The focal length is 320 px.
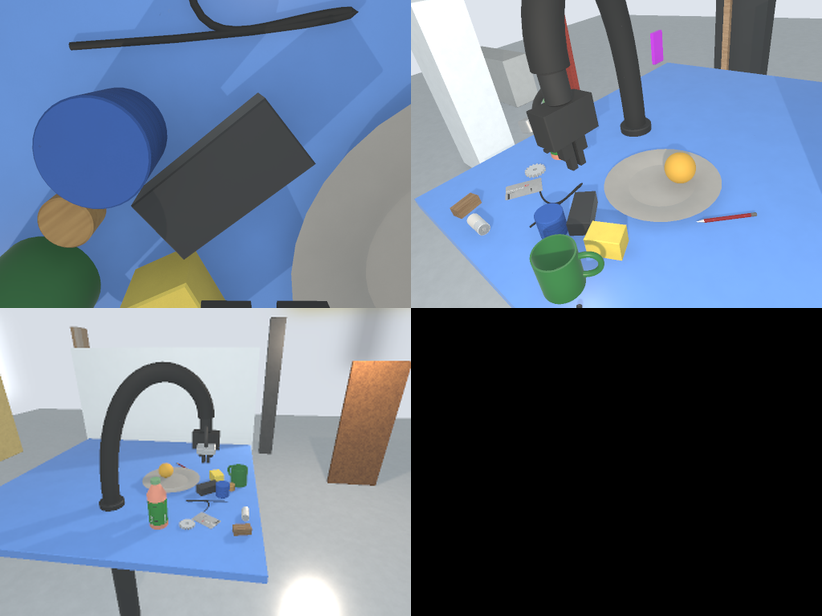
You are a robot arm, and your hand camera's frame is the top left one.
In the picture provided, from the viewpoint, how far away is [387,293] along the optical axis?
0.218 m

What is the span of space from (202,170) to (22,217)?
13.5cm

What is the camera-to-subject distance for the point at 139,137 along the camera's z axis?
14.7 cm

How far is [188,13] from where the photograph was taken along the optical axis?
0.179 metres

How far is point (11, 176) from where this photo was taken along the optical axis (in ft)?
0.688

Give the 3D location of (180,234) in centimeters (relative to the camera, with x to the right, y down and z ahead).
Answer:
(-1.4, 4.5, 18.0)

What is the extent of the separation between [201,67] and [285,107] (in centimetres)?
5.5

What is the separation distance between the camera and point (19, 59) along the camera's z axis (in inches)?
7.47

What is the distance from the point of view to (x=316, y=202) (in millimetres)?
191

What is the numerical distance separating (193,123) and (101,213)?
3.20 inches

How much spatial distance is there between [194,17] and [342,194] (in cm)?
13.4

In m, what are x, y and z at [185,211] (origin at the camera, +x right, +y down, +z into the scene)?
(-0.011, 0.032, 0.176)

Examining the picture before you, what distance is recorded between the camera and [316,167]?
200 mm

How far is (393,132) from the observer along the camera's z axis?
178mm

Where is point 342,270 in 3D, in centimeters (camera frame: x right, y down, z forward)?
(9.2, 7.8, 20.8)

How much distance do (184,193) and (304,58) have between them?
10.2cm

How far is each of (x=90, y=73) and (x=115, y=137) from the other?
6.4 centimetres

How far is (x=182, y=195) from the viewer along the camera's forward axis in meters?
0.173
